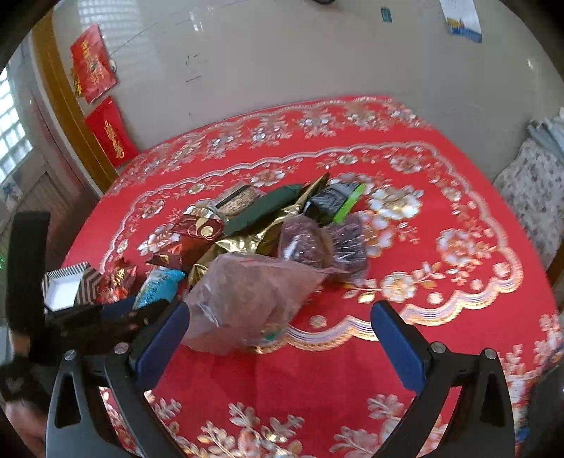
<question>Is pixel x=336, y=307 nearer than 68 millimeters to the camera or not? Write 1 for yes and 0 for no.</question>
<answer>0</answer>
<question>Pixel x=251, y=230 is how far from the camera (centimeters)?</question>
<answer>Maybe 20.0 centimeters.</answer>
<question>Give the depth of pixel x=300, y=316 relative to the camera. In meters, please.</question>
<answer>Looks like 0.165 meters.</answer>
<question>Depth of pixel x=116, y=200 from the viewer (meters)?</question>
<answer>I'd say 0.399 meters.</answer>
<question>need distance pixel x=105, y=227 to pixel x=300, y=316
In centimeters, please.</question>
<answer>Straight line: 41.5 centimeters.</answer>
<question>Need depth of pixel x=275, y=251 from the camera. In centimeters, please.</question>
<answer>Its depth is about 20.4 centimeters.</answer>
